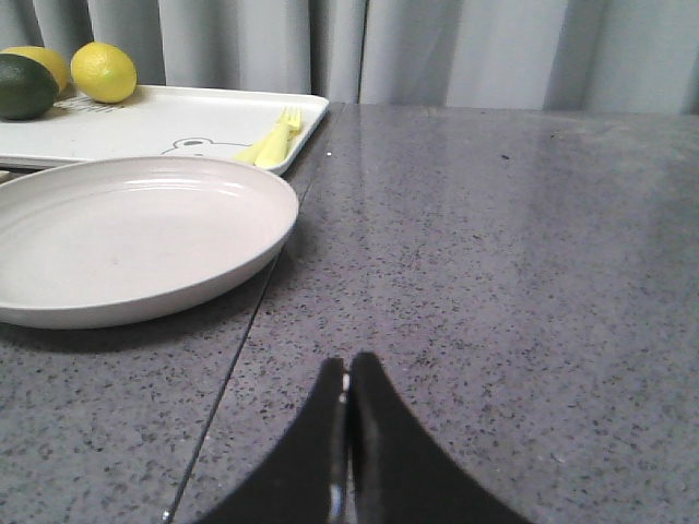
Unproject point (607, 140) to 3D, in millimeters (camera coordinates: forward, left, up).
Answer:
(533, -252, 109)

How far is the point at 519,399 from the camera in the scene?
0.213 metres

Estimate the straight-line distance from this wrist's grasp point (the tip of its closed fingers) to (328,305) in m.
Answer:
0.155

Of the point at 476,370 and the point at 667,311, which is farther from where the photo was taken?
the point at 667,311

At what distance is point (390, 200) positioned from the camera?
39.3cm

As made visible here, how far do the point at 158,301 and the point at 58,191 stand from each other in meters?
0.190

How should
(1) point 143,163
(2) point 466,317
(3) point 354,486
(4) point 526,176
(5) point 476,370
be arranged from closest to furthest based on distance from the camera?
(3) point 354,486
(5) point 476,370
(2) point 466,317
(1) point 143,163
(4) point 526,176

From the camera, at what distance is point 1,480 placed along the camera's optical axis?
0.179m

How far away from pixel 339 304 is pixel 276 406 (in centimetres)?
7.4

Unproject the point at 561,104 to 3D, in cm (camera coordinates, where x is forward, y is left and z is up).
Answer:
(64.9, -25.2, 17.6)

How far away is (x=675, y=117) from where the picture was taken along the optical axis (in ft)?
2.026

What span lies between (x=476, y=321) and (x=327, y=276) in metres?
0.085

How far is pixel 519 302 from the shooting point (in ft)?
0.898

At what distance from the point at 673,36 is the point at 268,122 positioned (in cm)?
45.8

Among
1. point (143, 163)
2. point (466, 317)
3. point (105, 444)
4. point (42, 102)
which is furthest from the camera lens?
point (42, 102)

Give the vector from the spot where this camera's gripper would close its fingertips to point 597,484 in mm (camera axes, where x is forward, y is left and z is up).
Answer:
(61, -80, -45)

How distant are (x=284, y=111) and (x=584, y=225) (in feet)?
1.105

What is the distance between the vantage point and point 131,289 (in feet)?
0.919

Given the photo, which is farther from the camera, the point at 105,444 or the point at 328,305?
the point at 328,305

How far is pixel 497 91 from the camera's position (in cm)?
64.9

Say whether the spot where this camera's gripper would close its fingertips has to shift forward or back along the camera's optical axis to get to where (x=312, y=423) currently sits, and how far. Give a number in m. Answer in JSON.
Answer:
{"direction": "back", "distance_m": 0.032}

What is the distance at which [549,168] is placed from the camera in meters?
0.457

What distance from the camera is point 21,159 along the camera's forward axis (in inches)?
17.10

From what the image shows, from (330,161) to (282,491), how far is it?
1.368 feet

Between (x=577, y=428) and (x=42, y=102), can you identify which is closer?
(x=577, y=428)

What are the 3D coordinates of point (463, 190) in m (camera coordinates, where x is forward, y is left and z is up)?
(0.409, -0.085, 0.046)

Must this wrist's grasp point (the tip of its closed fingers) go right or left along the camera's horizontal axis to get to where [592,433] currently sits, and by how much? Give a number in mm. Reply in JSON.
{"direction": "right", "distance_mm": 87}
